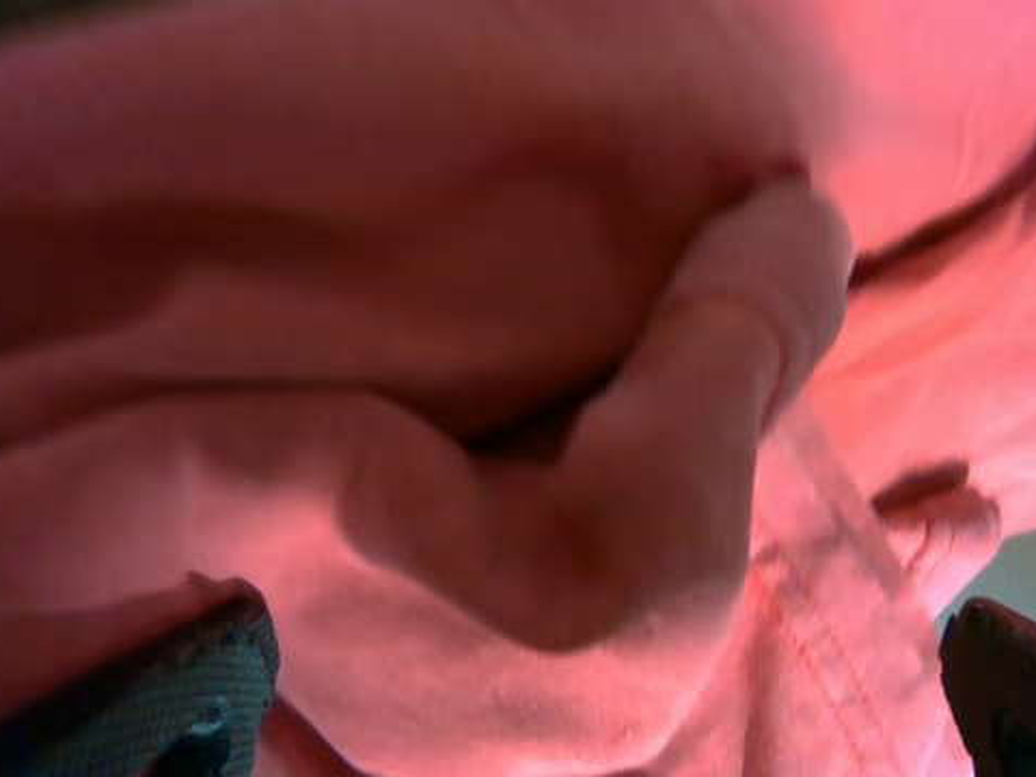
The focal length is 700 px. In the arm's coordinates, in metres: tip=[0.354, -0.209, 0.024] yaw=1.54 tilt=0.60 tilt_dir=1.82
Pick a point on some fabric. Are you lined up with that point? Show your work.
Fabric: at (383, 262)
Spot straight below the gripper: (605, 636)
Error right in the image ≈ -0.015 m
Error up in the image ≈ 0.048 m
Image right, in the arm's axes = (cos(yaw), sin(yaw)) = (cos(1.54), sin(1.54)) = (0.031, 1.000)
Image up, in the arm's axes = (-sin(yaw), cos(yaw)) = (-1.000, 0.031)
Move = error right × image right + error up × image up = -0.015 × (0.031, 1.000) + 0.048 × (-1.000, 0.031) = (-0.048, -0.014) m
New position = tip + move = (0.354, -0.209) + (-0.048, -0.014) = (0.306, -0.223) m
Length of the move = √((-0.048)² + (-0.014)²) = 0.050 m
Lined up (within 0.02 m)? 0.050 ≥ 0.02, so no
